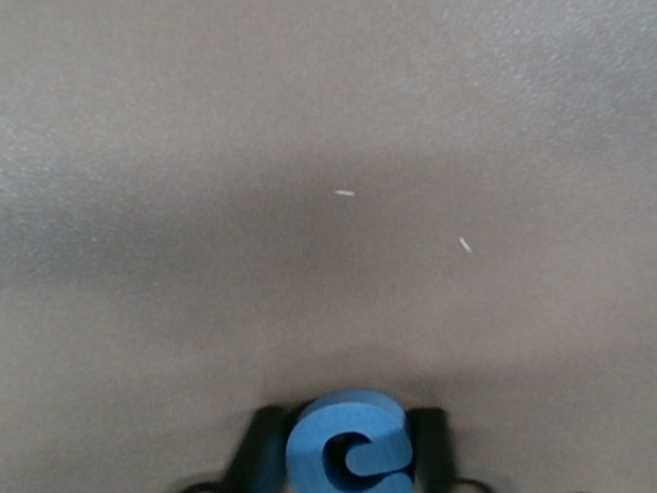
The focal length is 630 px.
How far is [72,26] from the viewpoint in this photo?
0.151 m

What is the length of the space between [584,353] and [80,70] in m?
0.140

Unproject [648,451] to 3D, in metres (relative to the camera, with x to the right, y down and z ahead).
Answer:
(0.080, 0.052, 0.152)

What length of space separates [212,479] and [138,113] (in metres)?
0.094

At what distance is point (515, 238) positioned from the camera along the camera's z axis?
147 millimetres

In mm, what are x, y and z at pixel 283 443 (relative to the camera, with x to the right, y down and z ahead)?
(-11, 48, 158)

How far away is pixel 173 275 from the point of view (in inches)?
6.26

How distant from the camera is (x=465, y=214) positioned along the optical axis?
0.484ft

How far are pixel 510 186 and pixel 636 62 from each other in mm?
41

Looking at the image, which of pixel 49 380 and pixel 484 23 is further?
pixel 49 380

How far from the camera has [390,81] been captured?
14.4cm

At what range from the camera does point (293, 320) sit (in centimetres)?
15.7

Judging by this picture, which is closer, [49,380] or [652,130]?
[652,130]

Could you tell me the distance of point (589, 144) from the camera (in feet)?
0.462

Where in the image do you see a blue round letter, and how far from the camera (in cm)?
[348, 458], 15.4 cm

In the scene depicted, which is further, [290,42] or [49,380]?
[49,380]

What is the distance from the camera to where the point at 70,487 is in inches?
6.80
